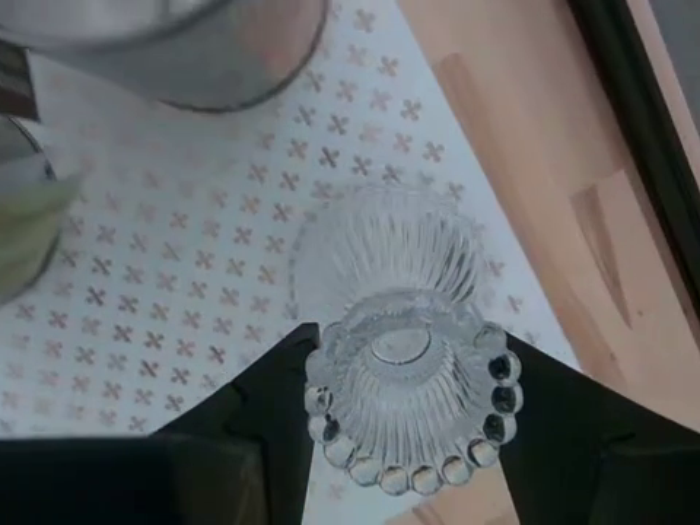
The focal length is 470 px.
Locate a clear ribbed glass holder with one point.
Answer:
(398, 363)

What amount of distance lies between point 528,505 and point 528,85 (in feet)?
0.859

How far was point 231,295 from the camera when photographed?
17.0 centimetres

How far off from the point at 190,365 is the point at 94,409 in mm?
39

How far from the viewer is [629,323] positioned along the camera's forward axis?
32.5cm

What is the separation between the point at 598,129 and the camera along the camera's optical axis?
28.8cm

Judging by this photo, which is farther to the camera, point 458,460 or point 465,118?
point 465,118

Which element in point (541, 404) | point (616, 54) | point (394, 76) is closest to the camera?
point (541, 404)

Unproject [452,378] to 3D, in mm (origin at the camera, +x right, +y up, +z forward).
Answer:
(19, -21, 85)

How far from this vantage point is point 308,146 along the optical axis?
0.522ft

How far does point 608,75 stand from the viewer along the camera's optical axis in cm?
28.3

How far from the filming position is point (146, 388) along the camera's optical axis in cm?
17.3

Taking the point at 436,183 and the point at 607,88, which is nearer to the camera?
the point at 436,183

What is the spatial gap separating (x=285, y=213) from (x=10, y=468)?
0.132 m

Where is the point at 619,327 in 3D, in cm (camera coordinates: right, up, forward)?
(18.8, -4.5, 32.6)

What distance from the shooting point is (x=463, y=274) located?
169mm

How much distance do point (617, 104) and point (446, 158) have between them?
0.625 feet

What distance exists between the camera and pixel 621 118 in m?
0.290
